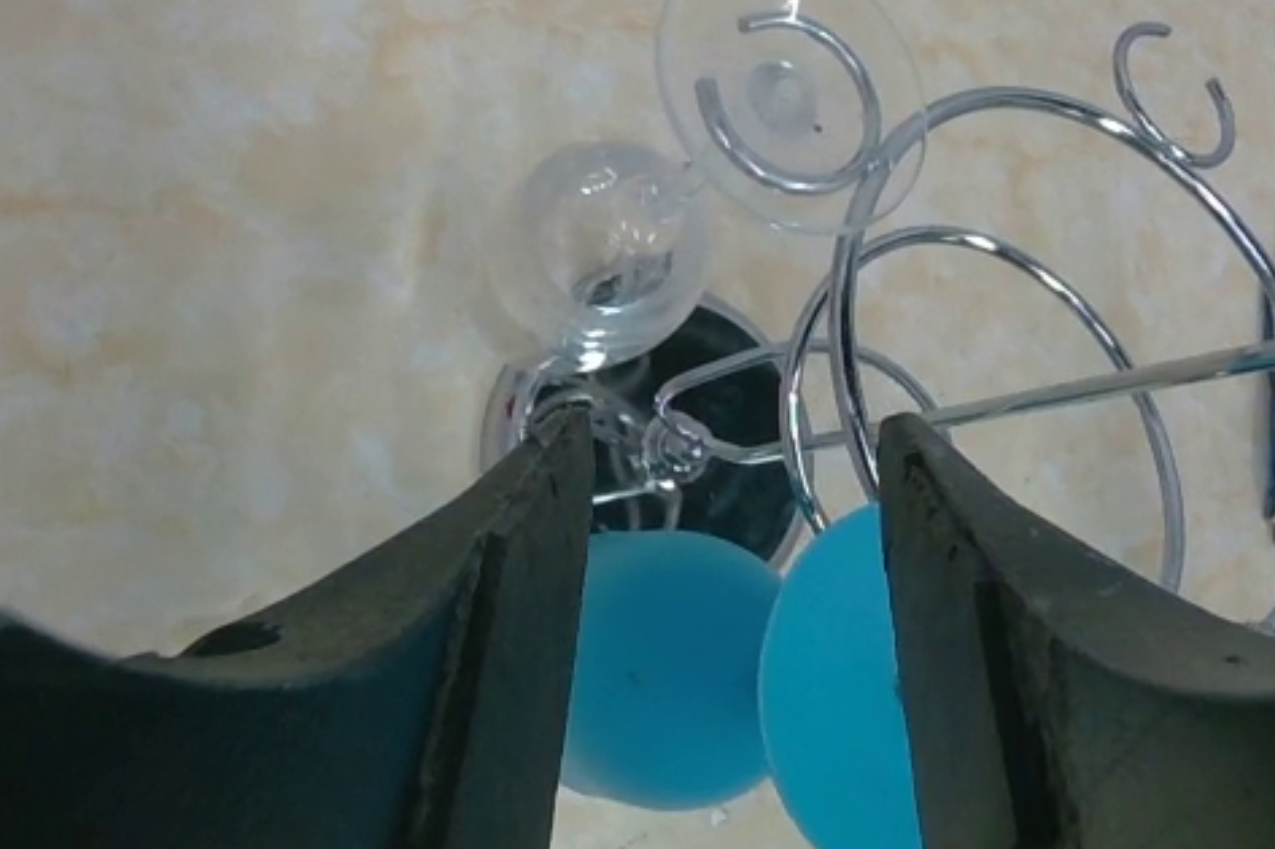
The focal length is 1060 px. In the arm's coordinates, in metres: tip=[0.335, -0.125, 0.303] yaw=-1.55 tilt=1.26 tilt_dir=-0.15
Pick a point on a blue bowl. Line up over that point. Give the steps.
Blue bowl: at (677, 599)
Going straight down, the gripper lands at: (377, 582)
Error right in the picture ≈ 0.052 m
Error up in the picture ≈ -0.013 m
Picture right, in the arm's axes = (cos(yaw), sin(yaw)) = (cos(-1.55), sin(-1.55)) = (0.021, -1.000)
Picture up, in the arm's axes = (-sin(yaw), cos(yaw)) = (1.000, 0.021)
Move = error right × picture right + error up × picture up = 0.052 × (0.021, -1.000) + (-0.013) × (1.000, 0.021) = (-0.012, -0.052) m
Goal = tip + move = (0.335, -0.125) + (-0.012, -0.052) = (0.323, -0.177) m
Length of the move = √((-0.012)² + (-0.052)²) = 0.053 m
Lined up before moving (within 0.02 m)? 0.053 ≥ 0.02, so no
